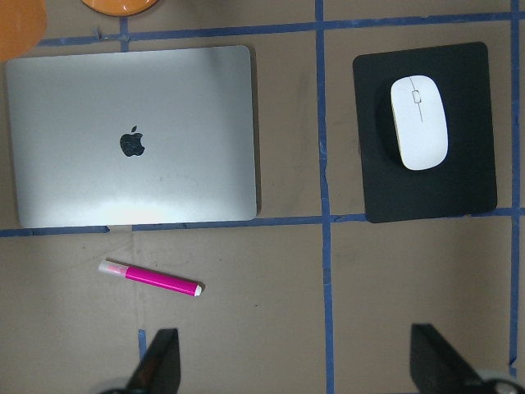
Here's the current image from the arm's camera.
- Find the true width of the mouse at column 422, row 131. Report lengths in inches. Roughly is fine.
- 2 in.
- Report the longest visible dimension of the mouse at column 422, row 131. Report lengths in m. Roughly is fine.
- 0.11 m.
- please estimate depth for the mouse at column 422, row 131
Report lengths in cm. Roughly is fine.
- 45 cm.
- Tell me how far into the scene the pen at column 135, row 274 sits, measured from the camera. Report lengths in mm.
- 491 mm.
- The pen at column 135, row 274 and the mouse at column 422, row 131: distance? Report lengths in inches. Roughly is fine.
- 16 in.
